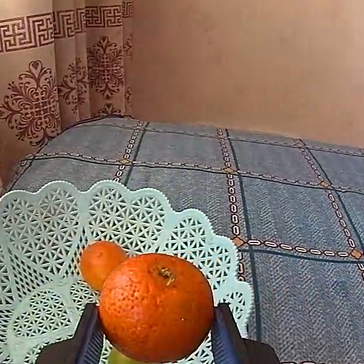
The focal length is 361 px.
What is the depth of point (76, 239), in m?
0.29
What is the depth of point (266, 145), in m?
0.51
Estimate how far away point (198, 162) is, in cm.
43.9
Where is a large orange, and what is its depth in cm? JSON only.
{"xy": [156, 306], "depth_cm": 10.4}
